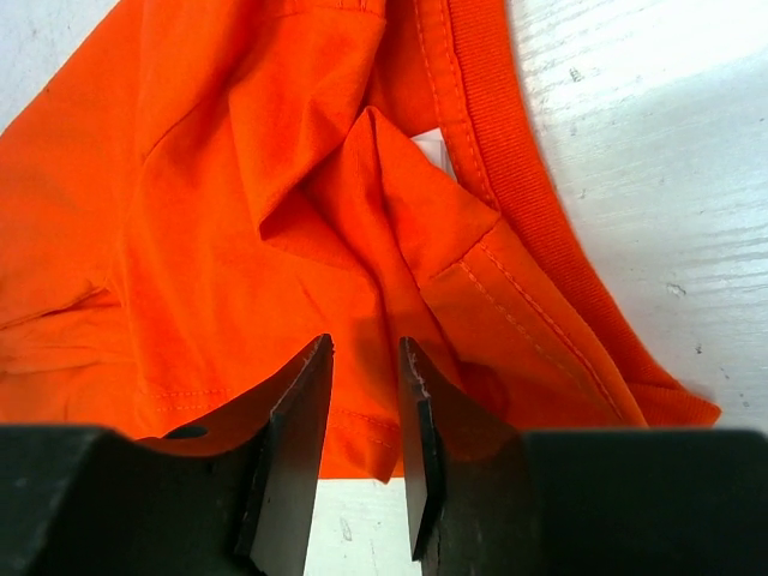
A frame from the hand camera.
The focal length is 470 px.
The gripper must shift which way to line up with the orange cloth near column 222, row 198, left or right? I'd say left.
Robot, how far forward along the gripper's axis is the orange cloth from your fingertips? (Unit: cm) No need to be exact. Roughly 7 centimetres.
